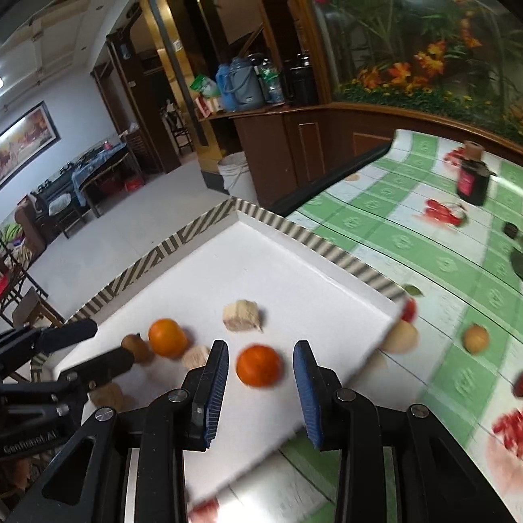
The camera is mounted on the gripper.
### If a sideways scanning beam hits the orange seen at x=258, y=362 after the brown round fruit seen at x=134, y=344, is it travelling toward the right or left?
right

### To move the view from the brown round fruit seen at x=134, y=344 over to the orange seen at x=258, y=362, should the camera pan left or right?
right

